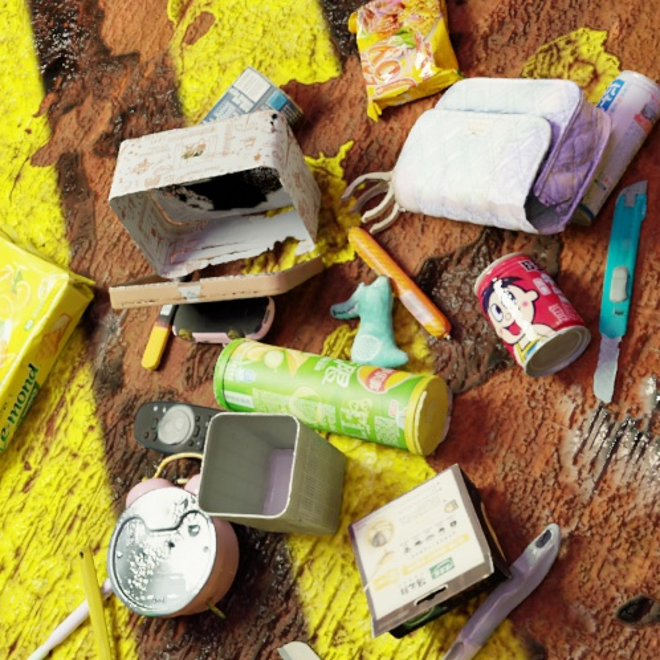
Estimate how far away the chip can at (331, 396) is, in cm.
110.2
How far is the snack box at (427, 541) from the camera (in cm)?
100.3
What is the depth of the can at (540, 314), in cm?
105.1
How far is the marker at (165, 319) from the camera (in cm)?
124.3
